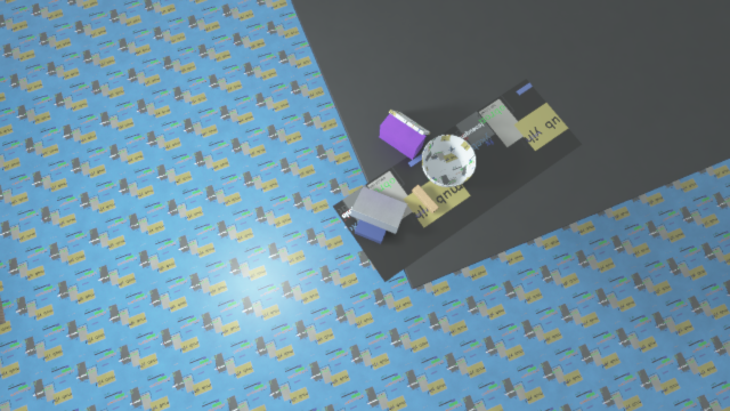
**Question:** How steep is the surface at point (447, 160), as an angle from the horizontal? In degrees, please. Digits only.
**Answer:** 0

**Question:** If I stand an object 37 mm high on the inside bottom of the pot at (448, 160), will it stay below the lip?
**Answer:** yes

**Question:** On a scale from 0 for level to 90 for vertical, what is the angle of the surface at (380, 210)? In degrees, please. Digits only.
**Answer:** 28

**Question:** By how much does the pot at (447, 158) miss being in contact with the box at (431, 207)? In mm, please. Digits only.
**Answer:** 29

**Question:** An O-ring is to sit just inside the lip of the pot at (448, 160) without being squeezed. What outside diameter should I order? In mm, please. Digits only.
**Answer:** 131

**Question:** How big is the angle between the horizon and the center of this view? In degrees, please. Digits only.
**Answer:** 76

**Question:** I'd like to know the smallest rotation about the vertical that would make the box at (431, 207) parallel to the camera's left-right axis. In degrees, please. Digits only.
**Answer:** 50

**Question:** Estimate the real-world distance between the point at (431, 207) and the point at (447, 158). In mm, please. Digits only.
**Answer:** 147

